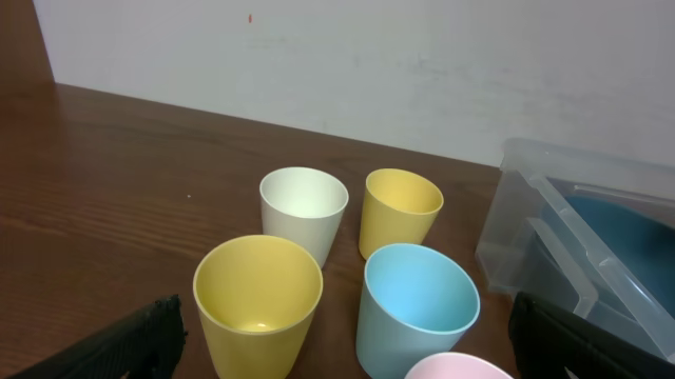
**Question:** Does reaching the yellow cup at pixel column 404, row 198 with the camera take a longer move than reaching the pink cup at pixel column 441, row 362?
**Answer:** yes

**Question:** If the yellow cup at pixel column 404, row 198 and the pink cup at pixel column 441, row 362 were towed in a line straight toward the camera, would the yellow cup at pixel column 404, row 198 be in front?
**Answer:** no

**Question:** To tow the pink cup at pixel column 441, row 362 closer to the centre of the photo, which side of it should the rope be tied to, right or left?
**Answer:** left

